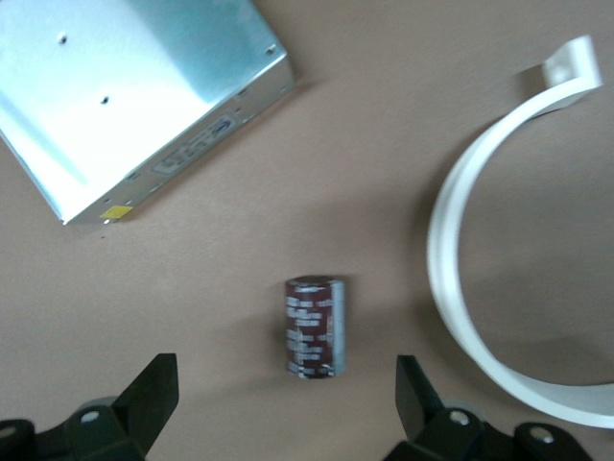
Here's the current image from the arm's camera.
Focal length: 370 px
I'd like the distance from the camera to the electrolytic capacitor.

17.8 cm

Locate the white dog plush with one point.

no white dog plush in view

